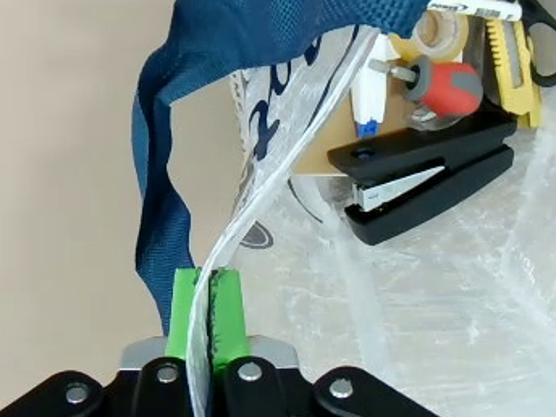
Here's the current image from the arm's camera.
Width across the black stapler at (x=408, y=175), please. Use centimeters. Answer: Roughly 5.0 cm.
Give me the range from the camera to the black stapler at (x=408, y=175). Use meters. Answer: Roughly 0.325 m.
